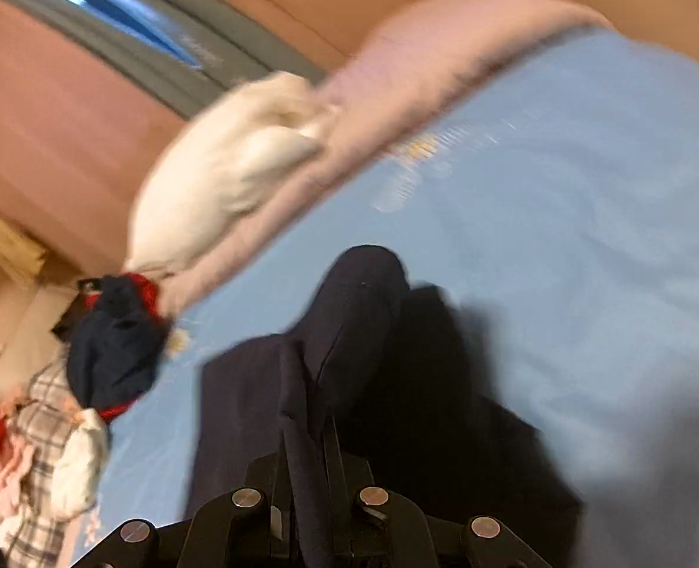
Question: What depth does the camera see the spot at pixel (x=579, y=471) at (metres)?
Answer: 0.140

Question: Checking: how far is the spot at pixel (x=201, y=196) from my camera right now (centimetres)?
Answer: 60.0

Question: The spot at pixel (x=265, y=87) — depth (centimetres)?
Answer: 59.2

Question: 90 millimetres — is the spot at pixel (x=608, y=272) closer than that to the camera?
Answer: nope

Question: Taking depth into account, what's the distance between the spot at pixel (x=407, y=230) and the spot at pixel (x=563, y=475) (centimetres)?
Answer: 28.3

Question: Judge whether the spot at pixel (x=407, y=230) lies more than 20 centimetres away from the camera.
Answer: yep

